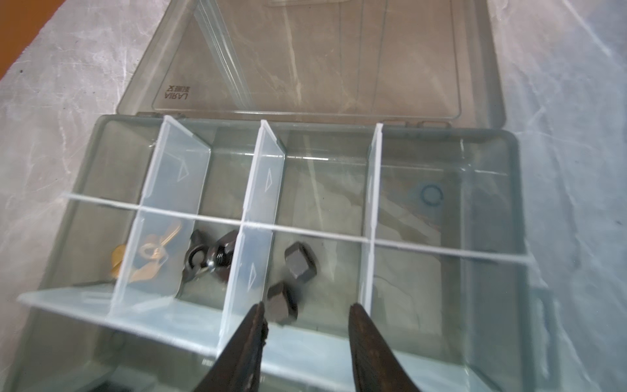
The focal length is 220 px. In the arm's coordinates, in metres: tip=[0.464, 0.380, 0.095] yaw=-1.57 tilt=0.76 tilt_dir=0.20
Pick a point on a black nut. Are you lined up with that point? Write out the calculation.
Black nut: at (299, 262)
Where the gripper would land if lowered straight down: (322, 289)
Error right in the image ≈ -0.013 m
Error up in the image ≈ 0.019 m
Image right, in the arm's axes = (cos(yaw), sin(yaw)) = (cos(-1.57), sin(-1.57)) = (0.001, -1.000)
Image up, in the arm's axes = (-sin(yaw), cos(yaw)) = (1.000, 0.001)
Move = error right · image right + error up · image up = -0.013 · (0.001, -1.000) + 0.019 · (1.000, 0.001) = (0.019, 0.013) m
Goal = tip + move = (0.464, 0.380) + (0.019, 0.013) = (0.483, 0.393) m
Distance to move = √(0.019² + 0.013²) = 0.023 m
Lined up (within 0.02 m)? 0.023 ≥ 0.02, so no
